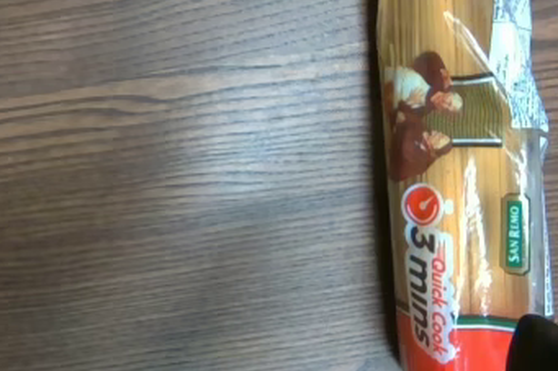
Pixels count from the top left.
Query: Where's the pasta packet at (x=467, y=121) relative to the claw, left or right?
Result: right
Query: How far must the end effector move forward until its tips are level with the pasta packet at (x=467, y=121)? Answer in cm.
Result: 13.7 cm
